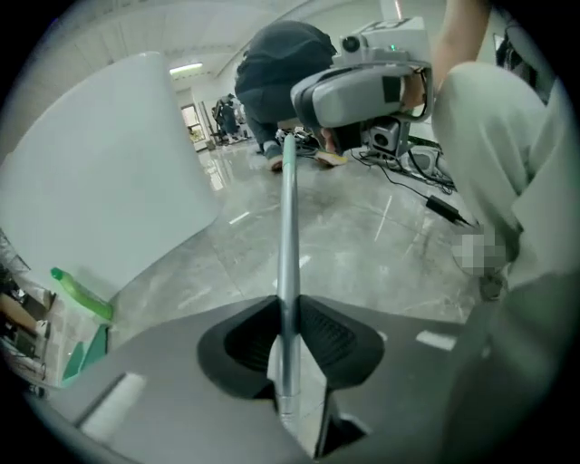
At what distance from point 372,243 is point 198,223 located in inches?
21.14

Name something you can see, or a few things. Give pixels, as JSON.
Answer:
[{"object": "handle", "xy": [287, 227]}]

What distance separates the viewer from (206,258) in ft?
1.18

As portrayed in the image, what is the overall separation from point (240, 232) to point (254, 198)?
196 mm

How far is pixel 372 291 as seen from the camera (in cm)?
23.1

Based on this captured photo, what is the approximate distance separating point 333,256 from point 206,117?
5893 millimetres

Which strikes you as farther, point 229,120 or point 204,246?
point 229,120

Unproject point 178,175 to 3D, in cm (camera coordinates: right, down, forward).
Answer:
(-31.1, -16.2, 31.4)

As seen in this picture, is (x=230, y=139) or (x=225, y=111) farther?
(x=230, y=139)

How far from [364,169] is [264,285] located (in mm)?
698

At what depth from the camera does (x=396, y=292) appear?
21.7 centimetres

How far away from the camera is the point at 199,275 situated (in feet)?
1.05

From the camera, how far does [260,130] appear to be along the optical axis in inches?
23.54

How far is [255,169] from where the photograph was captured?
85.3 cm

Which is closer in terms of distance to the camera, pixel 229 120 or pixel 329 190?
pixel 329 190

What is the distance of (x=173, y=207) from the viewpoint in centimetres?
33.9

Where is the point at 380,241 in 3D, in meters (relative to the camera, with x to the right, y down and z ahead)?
(0.234, 0.025, 0.307)

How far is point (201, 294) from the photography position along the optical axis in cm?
28.0
